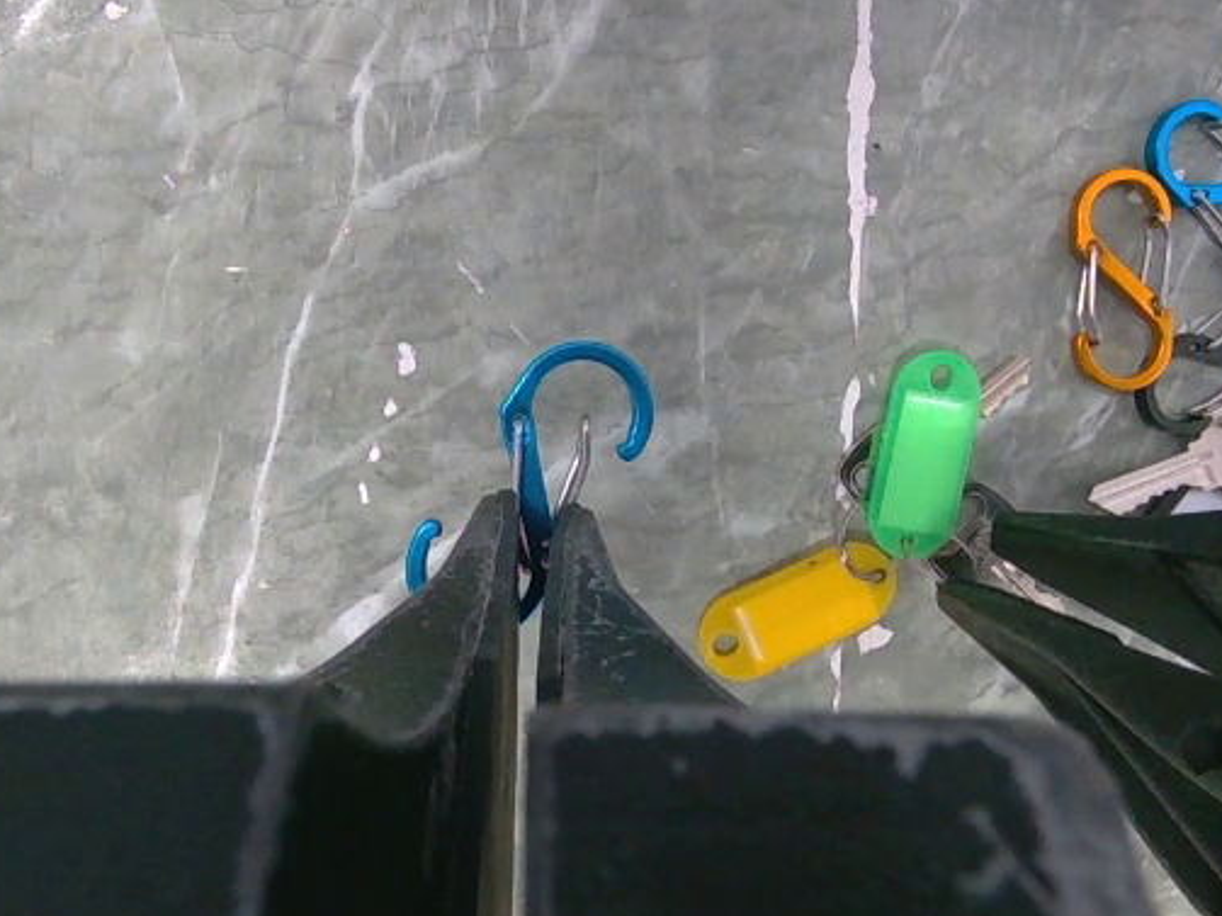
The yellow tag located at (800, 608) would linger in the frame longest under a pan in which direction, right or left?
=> right
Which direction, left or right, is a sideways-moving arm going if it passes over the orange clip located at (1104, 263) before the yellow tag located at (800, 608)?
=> left
